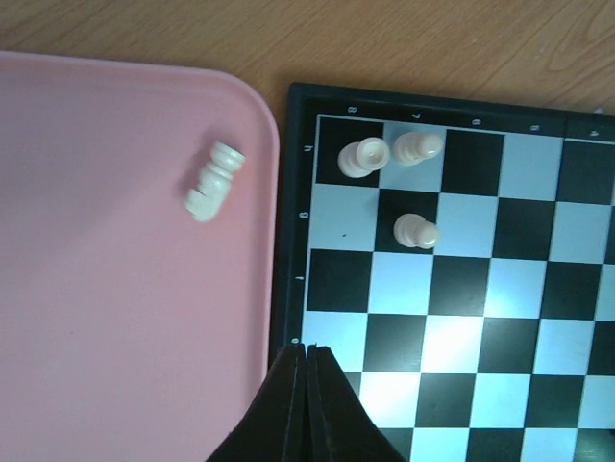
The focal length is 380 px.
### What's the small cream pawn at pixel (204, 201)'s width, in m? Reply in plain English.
Width-wise, the small cream pawn at pixel (204, 201) comes in at 0.015 m.

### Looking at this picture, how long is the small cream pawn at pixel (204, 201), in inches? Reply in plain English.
Based on the photo, the length of the small cream pawn at pixel (204, 201) is estimated at 1.5 in.

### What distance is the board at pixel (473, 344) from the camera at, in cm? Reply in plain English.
The board at pixel (473, 344) lies at roughly 19.9 cm from the camera.

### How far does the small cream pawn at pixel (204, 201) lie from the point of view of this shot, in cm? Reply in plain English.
The distance between the lens and the small cream pawn at pixel (204, 201) is 18.3 cm.

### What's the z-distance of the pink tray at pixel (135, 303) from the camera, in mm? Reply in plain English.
From where the picture was taken, the pink tray at pixel (135, 303) is about 193 mm away.

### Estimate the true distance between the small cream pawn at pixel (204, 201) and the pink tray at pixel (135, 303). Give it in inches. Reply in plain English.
The actual distance between the small cream pawn at pixel (204, 201) and the pink tray at pixel (135, 303) is close to 2.6 in.

